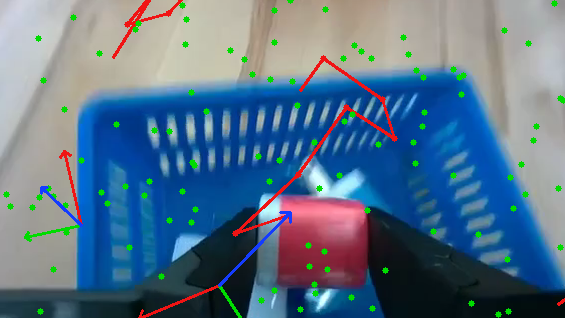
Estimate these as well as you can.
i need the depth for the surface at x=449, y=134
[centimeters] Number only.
15
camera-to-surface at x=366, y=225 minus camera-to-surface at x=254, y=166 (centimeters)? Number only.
-7
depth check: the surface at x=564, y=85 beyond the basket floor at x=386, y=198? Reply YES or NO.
YES
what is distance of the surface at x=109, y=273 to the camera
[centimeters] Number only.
10
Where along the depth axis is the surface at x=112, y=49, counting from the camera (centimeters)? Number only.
18
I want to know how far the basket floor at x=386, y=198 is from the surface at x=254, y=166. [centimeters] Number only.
7
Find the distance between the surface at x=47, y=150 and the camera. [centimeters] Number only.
15
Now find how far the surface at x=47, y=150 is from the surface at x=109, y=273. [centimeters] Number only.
9
